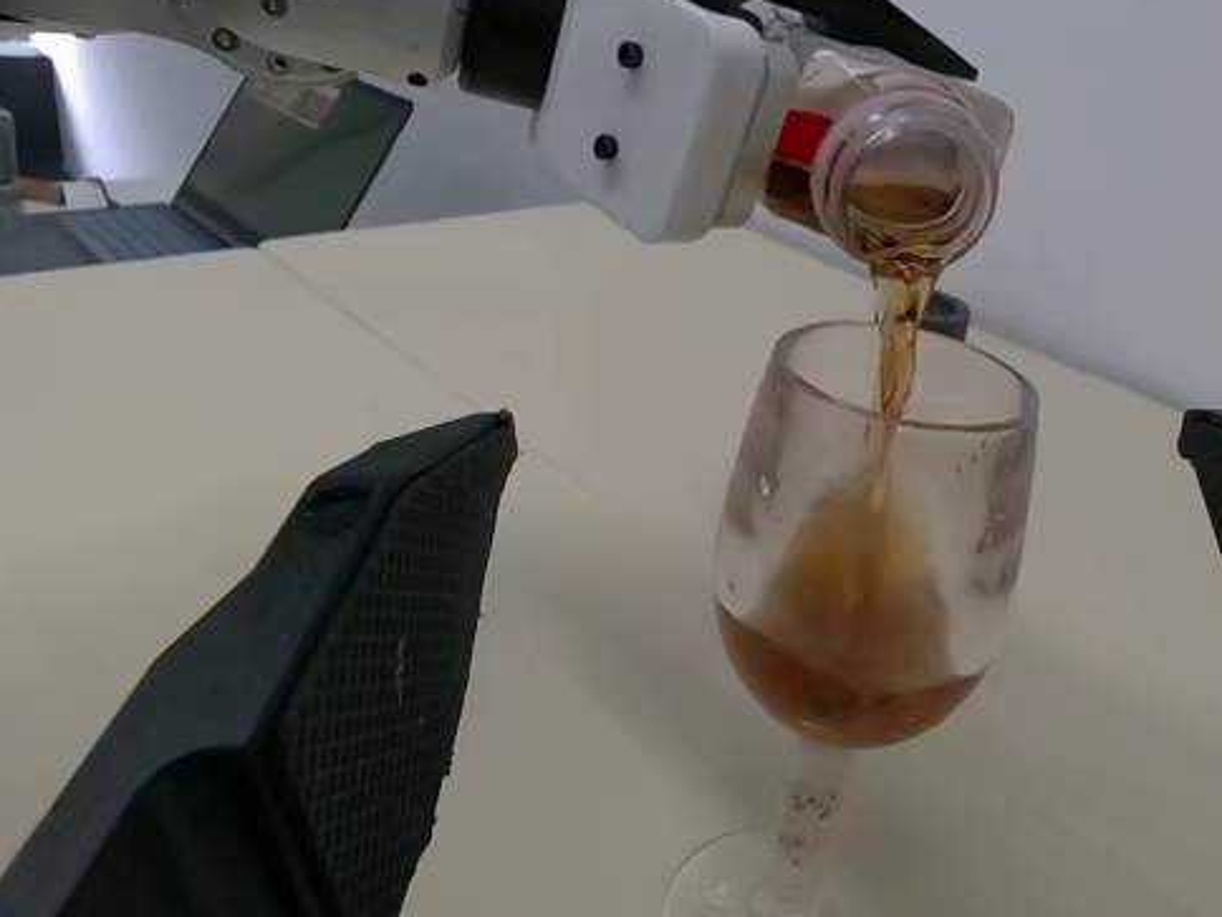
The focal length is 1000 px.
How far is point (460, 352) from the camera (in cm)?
56.1
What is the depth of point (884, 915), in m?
0.270
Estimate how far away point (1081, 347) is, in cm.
67.5
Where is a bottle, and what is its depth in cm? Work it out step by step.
Location: (889, 155)
Edges: (821, 234), (894, 56)
Apparent span = sqrt((894 - 821)^2 + (234 - 56)^2) = 192 px
True span ≈ 4.0 cm
Distance from the camera = focal length * true span / apparent span = 1000 * 4.0 / 192 = 20.8 cm
